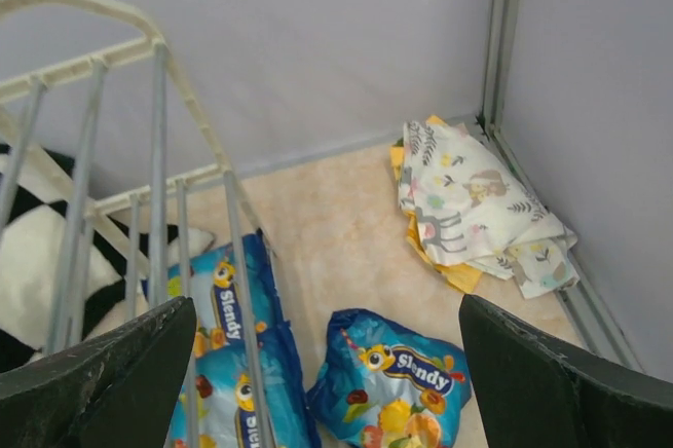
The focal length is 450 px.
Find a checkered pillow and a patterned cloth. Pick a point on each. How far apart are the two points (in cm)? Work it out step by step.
Checkered pillow: at (15, 309), depth ~ 56.1 cm
Patterned cloth: at (487, 229), depth ~ 61.2 cm
Difference in the image plane ~ 62.6 cm
Depth difference = 61.2 - 56.1 = 5.1 cm
Total distance = sqrt(difference in the image plane**2 + depth difference**2) = sqrt(62.6**2 + 5.1**2) = 62.8 cm
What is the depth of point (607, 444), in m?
0.068
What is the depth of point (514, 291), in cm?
57.3
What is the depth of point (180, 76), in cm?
42.4
